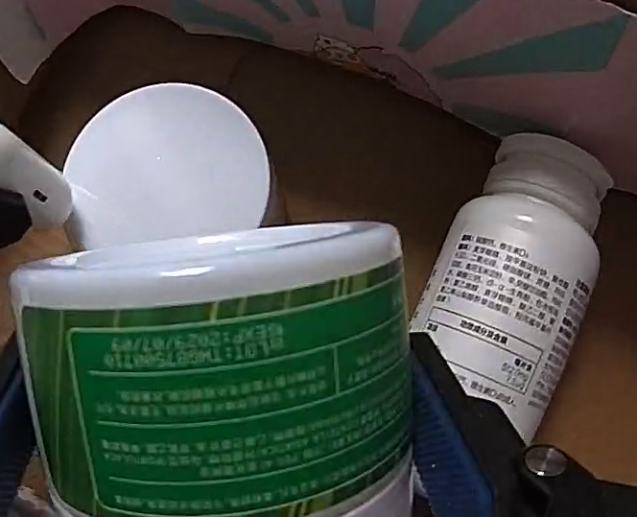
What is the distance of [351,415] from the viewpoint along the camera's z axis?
8.2 centimetres

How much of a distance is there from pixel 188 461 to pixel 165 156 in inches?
4.81

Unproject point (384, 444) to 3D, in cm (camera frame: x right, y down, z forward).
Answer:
(1.1, 2.9, 8.9)

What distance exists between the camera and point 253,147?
0.17 meters

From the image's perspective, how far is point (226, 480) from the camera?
74mm

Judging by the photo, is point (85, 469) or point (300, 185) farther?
point (300, 185)

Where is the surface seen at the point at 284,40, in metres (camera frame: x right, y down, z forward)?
(-0.011, -0.080, 0.208)

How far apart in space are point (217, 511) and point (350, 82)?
174 millimetres

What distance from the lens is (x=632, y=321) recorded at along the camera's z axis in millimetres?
184

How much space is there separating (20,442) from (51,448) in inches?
0.55

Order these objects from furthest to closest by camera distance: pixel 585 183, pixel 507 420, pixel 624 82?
pixel 585 183, pixel 624 82, pixel 507 420

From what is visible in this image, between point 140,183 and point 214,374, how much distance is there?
117 mm

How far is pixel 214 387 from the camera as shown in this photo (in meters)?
0.07

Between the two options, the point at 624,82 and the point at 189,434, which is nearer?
the point at 189,434

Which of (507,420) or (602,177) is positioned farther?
(602,177)

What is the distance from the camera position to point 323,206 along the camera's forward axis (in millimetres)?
209

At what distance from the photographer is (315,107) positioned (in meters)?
0.21

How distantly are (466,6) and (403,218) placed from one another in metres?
0.08

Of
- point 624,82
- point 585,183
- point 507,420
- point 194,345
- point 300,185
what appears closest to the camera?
point 194,345

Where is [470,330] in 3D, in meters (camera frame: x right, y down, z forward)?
(0.041, 0.020, 0.154)

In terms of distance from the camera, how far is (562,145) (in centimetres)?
16.5

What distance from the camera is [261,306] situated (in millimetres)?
73
